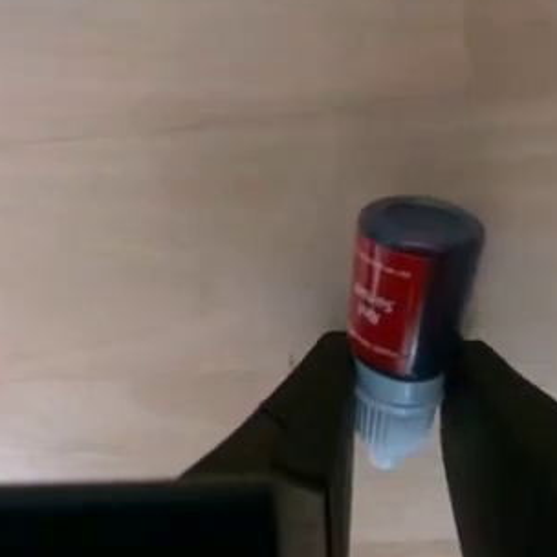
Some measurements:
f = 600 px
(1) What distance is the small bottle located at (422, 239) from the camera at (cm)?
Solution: Approximately 8.1 centimetres
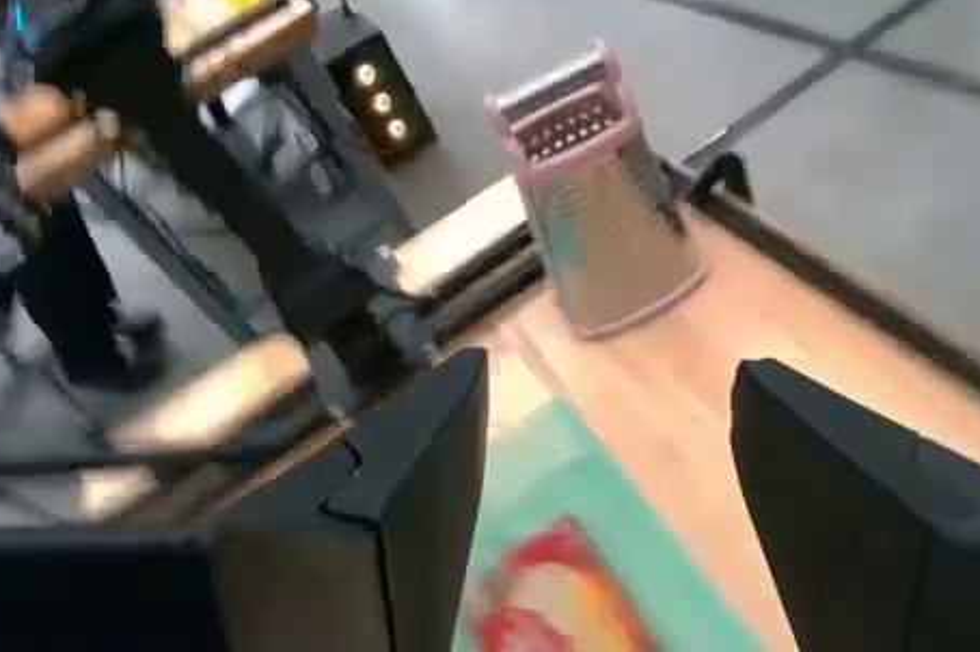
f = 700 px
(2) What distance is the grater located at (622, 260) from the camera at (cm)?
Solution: Approximately 63.4 centimetres
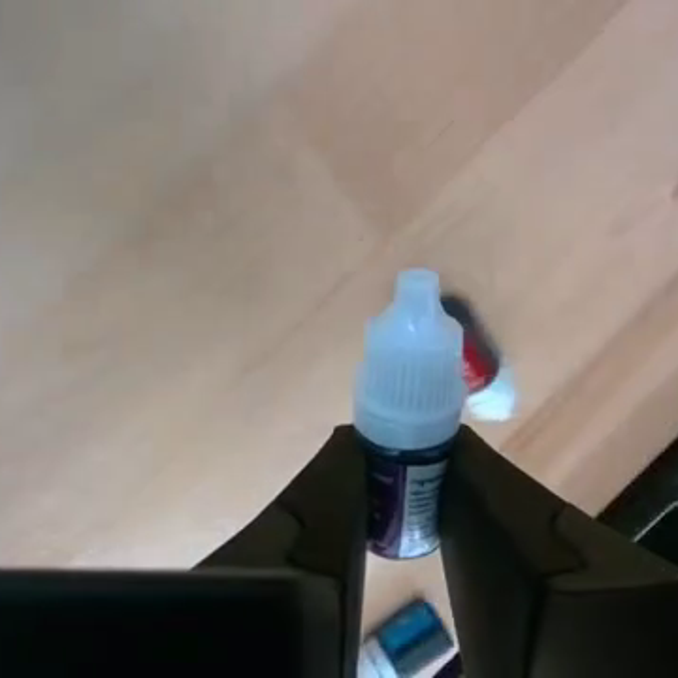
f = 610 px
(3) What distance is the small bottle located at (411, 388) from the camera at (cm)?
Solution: Approximately 9.1 centimetres
